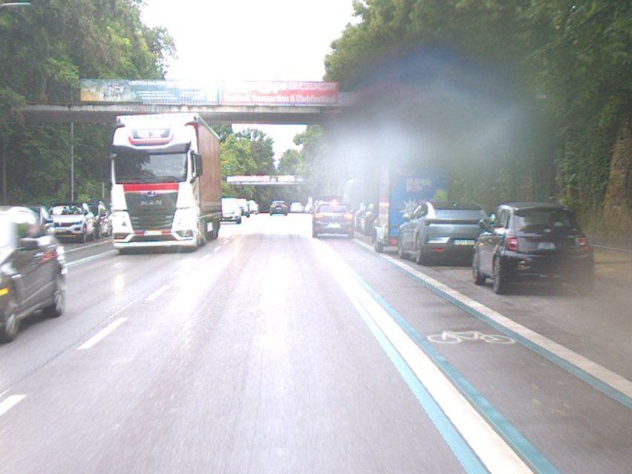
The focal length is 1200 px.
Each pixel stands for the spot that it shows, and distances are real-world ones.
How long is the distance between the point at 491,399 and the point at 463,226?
19.8 meters

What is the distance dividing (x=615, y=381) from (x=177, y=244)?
85.8ft

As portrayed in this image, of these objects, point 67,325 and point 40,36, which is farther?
point 40,36

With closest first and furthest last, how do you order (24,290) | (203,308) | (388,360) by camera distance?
(388,360) < (24,290) < (203,308)

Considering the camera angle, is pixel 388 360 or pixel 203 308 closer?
pixel 388 360

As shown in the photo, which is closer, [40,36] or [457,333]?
[457,333]

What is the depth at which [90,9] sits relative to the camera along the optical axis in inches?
1782

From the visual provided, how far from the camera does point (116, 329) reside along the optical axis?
14315 mm

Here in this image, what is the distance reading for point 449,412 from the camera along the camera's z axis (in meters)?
8.88

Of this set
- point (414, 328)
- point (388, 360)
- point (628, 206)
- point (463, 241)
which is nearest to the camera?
point (388, 360)

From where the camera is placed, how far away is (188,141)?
36.1 metres

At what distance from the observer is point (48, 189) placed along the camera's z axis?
230 ft

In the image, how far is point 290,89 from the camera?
51.4 m

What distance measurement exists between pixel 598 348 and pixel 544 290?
340 inches

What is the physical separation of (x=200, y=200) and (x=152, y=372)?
2791 cm

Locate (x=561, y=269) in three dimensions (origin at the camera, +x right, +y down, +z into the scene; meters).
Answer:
(4.16, 0.52, 20.36)

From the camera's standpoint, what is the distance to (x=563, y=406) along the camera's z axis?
9.24 metres

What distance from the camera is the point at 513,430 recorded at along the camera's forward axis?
8127mm

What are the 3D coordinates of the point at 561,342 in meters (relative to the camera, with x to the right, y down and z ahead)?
(2.72, 1.12, 13.33)

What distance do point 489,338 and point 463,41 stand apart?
22612mm

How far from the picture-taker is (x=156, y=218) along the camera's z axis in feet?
117

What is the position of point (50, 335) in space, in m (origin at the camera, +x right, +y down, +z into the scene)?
(-3.05, 1.08, 13.79)

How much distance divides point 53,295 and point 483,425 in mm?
8699
